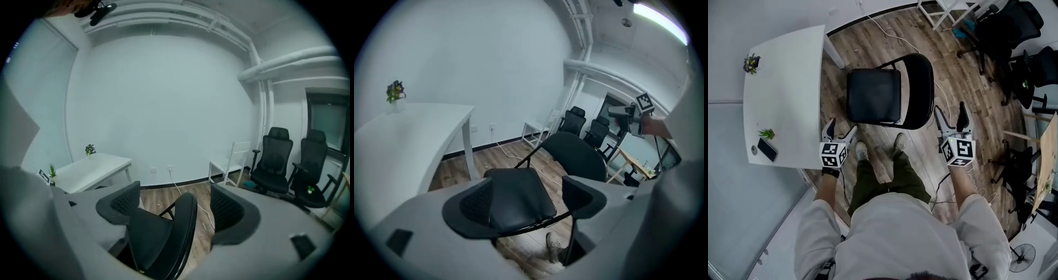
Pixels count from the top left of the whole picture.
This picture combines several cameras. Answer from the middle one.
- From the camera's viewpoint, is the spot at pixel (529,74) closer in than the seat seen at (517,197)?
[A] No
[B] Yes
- [A]
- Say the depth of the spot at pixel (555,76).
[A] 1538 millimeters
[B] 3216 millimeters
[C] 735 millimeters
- [A]
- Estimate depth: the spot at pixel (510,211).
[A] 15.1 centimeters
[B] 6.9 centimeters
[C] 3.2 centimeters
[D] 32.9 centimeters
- [D]
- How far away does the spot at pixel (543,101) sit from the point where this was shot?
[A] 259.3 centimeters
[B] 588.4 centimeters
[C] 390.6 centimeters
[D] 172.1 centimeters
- [D]
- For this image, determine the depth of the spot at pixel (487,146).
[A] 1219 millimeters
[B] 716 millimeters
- [A]
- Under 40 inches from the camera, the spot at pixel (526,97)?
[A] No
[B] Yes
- [A]
